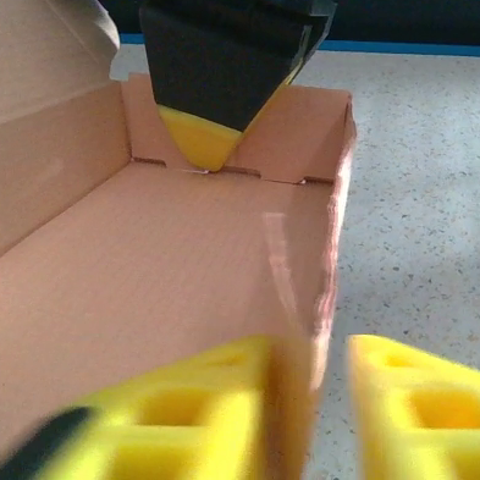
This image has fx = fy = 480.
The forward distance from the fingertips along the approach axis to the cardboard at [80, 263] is 6 cm.
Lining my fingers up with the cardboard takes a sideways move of 7 cm left.
